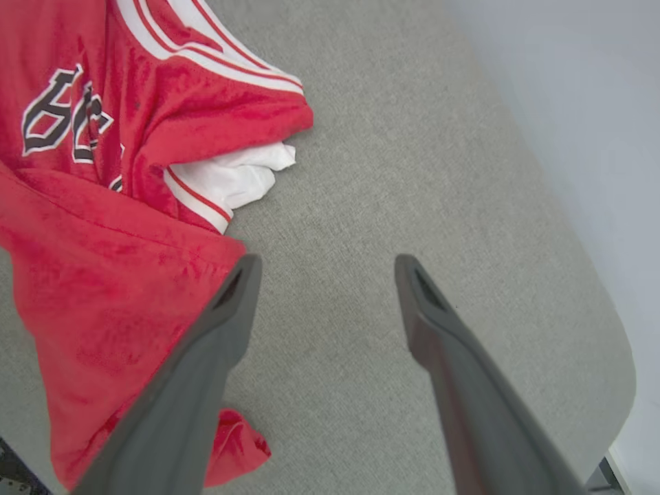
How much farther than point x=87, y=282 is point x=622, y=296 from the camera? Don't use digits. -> Thirty-three centimetres.
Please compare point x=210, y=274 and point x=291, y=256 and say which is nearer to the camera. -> Point x=210, y=274.
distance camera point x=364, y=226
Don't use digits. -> Twenty-seven centimetres.
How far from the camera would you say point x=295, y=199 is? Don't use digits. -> Twenty-five centimetres.
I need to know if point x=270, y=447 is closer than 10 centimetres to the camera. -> No.
